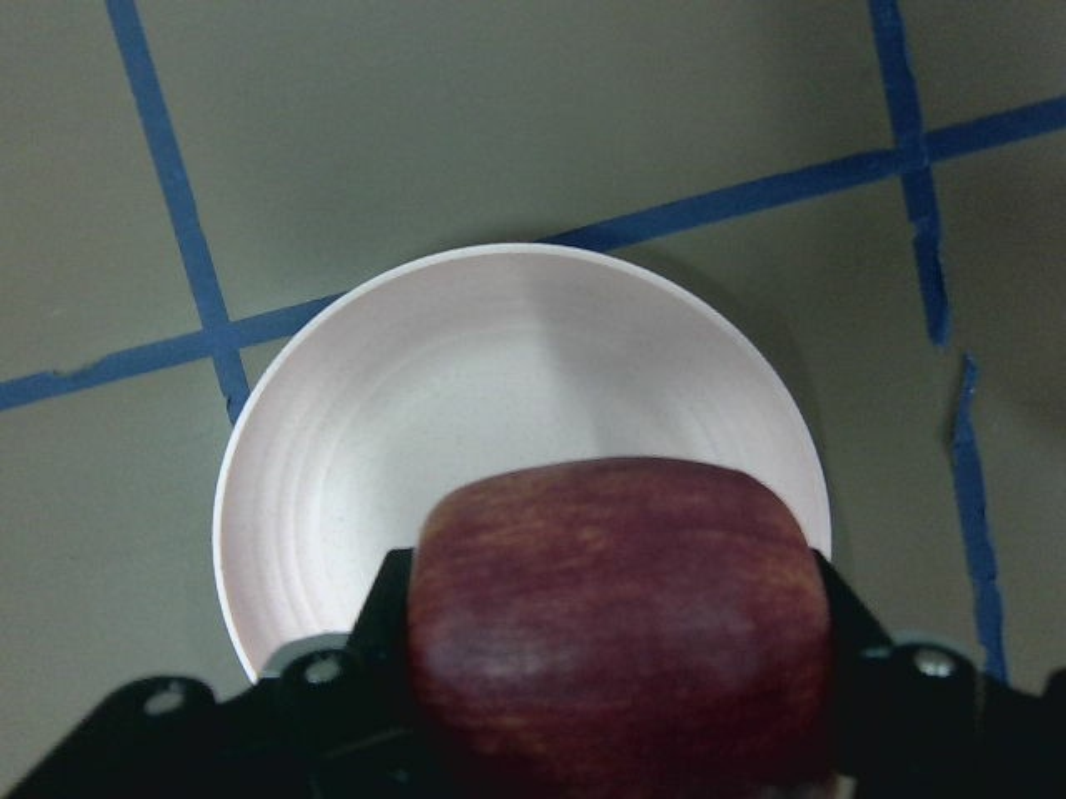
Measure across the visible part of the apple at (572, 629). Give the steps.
True span ≈ 6.5 cm
Edge pixels: (408, 631), (828, 626)
Span in the image = sqrt((828 - 408)^2 + (631 - 626)^2) = 420 px
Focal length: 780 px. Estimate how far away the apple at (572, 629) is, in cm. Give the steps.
Depth = focal length * true span / span in the image = 780 * 6.5 / 420 = 12.1 cm
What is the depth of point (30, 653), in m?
0.293
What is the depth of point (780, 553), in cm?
12.6
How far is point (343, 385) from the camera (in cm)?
26.0
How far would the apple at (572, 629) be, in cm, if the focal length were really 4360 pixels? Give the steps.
Depth = focal length * true span / span in the image = 4360 * 6.5 / 420 = 67.5 cm
